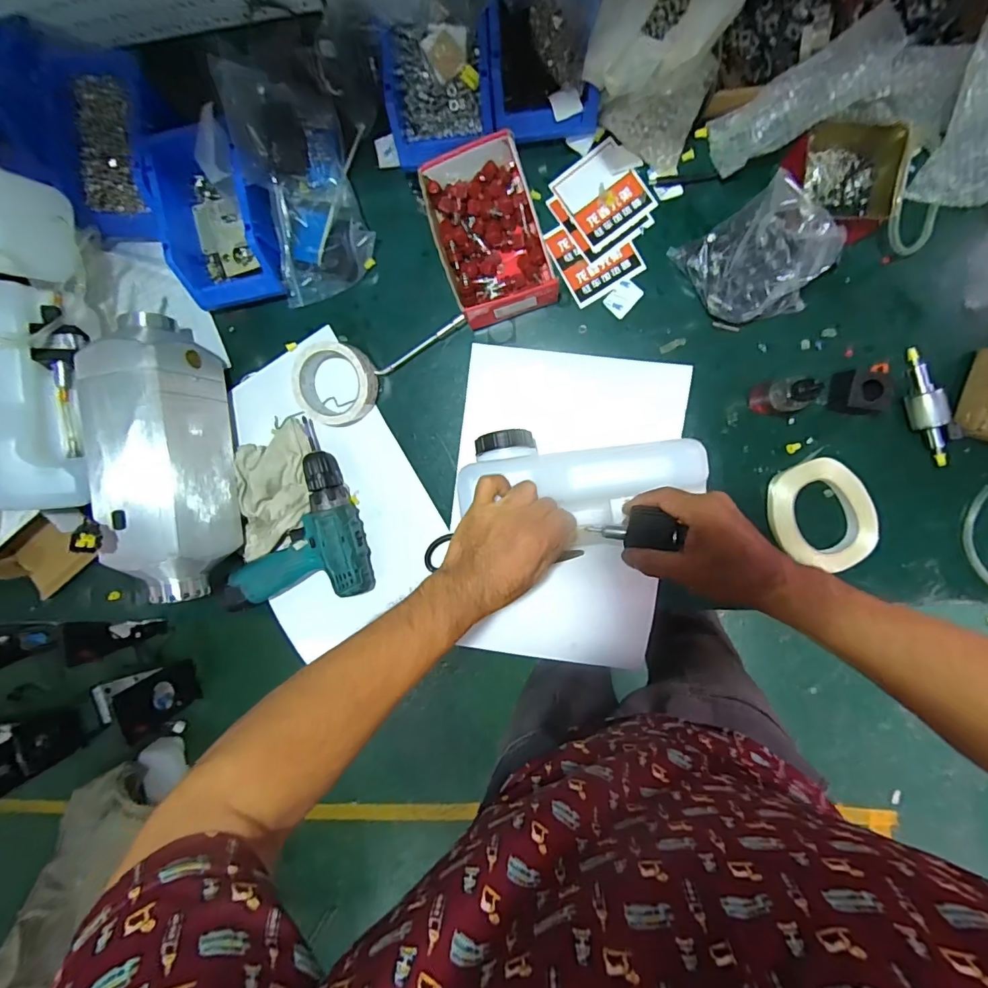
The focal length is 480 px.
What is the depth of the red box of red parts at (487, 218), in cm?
55.4
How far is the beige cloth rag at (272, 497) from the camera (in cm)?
62.0
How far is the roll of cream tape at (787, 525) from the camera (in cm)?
55.4
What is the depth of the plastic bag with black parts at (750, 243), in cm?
50.7
